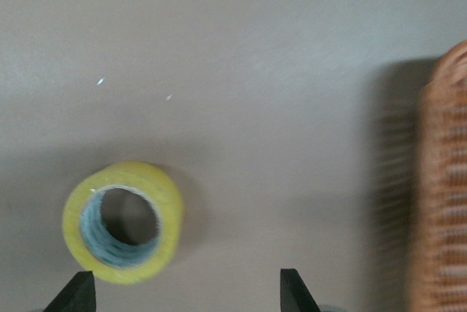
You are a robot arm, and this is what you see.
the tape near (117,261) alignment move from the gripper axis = left by 0.076m, then down by 0.053m
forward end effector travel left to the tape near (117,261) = 0.134m
